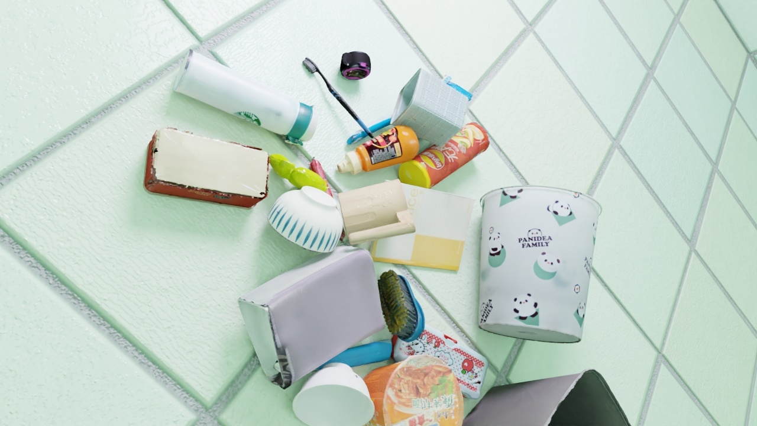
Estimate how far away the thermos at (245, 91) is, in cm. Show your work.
Edges: (181, 69), (314, 133)
Physical size parallel to the image plane ~ 23.4 cm
Size in pixels = sqrt((314 - 181)**2 + (133 - 69)**2) = 148 px
Focal length ~ 540 px
Distance from the camera = focal length * physical size / size in pixels = 540 * 23.4 / 148 = 85.4 cm
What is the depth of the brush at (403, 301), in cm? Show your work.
Edges: (385, 271), (413, 340)
Physical size parallel to the image plane ~ 12.3 cm
Size in pixels = sqrt((413 - 385)**2 + (340 - 271)**2) = 74 px
Distance from the camera = focal length * physical size / size in pixels = 540 * 12.3 / 74 = 89.8 cm
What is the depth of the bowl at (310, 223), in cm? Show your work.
Edges: (275, 200), (342, 233)
Physical size parallel to the image plane ~ 11.4 cm
Size in pixels = sqrt((342 - 275)**2 + (233 - 200)**2) = 75 px
Distance from the camera = focal length * physical size / size in pixels = 540 * 11.4 / 75 = 82.1 cm
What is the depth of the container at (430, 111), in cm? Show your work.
Edges: (399, 92), (463, 125)
Physical size parallel to the image plane ~ 13.2 cm
Size in pixels = sqrt((463 - 399)**2 + (125 - 92)**2) = 72 px
Distance from the camera = focal length * physical size / size in pixels = 540 * 13.2 / 72 = 99.0 cm
